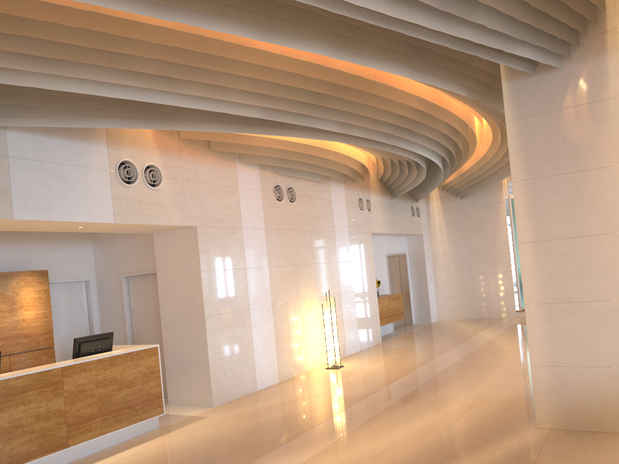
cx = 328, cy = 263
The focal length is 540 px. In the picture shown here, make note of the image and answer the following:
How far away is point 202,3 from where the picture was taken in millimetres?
3592

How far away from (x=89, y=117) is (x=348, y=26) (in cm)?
289

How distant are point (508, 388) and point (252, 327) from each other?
154 inches

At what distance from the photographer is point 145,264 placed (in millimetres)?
8507

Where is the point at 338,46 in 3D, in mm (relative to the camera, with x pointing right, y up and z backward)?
(83, 1780, -4412)

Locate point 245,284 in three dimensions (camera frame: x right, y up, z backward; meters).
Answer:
(-1.31, -0.35, -8.47)

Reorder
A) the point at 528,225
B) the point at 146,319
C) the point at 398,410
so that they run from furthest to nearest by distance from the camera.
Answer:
the point at 146,319 → the point at 398,410 → the point at 528,225

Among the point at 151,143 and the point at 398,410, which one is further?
the point at 151,143

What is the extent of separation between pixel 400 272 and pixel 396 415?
31.7 feet

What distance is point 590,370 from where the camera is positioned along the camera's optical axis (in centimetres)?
514

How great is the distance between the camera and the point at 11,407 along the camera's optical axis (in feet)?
17.2

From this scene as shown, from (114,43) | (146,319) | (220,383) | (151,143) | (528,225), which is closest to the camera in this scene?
(114,43)

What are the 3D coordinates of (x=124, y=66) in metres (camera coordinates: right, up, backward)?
(-1.74, 1.68, -4.60)

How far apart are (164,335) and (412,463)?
15.3 feet

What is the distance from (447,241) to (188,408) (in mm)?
10260

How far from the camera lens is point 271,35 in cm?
399

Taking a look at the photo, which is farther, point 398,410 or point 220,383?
point 220,383

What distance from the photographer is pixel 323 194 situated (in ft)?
35.6

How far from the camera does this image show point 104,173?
640cm

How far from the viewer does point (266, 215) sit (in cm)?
912

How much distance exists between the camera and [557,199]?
5.24 metres

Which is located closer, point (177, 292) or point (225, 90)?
point (225, 90)

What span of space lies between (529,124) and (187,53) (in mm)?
3357
